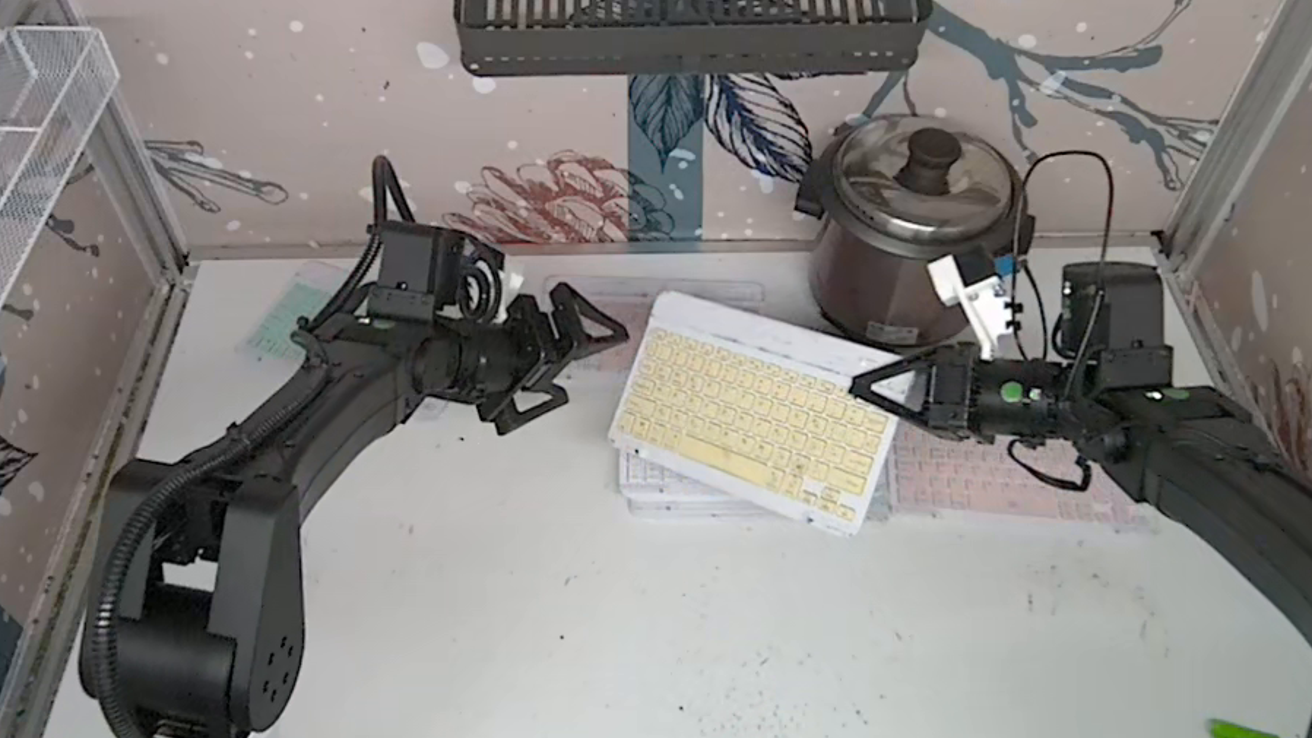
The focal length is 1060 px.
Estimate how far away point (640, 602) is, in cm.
95.9
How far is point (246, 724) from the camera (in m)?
0.52
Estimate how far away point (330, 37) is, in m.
1.07
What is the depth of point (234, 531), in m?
0.52
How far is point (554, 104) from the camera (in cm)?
114.2
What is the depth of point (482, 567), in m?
0.98
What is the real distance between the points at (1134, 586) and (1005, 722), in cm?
18.5
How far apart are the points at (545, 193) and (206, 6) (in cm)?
40.1
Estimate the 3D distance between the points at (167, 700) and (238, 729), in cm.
4.4
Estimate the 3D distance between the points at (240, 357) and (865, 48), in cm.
71.6
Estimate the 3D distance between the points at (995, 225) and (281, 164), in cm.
76.9
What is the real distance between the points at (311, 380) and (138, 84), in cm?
60.8
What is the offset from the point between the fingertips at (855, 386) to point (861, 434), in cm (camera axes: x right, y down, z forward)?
0.2, 3.7, -1.1
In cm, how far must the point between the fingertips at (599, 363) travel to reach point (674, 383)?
6.8
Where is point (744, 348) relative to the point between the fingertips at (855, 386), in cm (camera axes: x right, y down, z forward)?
-8.2, -3.0, 5.7
